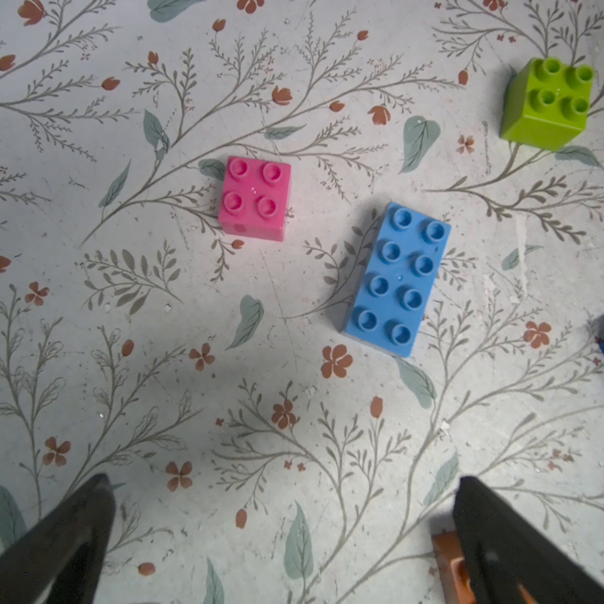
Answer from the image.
Working left-to-right across the frame, which of the lego near x=549, y=93 and the pink brick near x=257, y=181 gets handled last, the pink brick near x=257, y=181 or the lego near x=549, y=93? The lego
If the image were flipped horizontally, which would be further left, the long blue plastic brick near x=385, y=317 or the lego near x=549, y=93? The lego
Starting a slow downward pan at the top of the picture, which would a viewer see before the other: the lego near x=549, y=93 or the long blue plastic brick near x=385, y=317? The lego
To slide the long blue plastic brick near x=385, y=317 toward the pink brick near x=257, y=181, which way should I push it, right or left, from the camera's view? Left
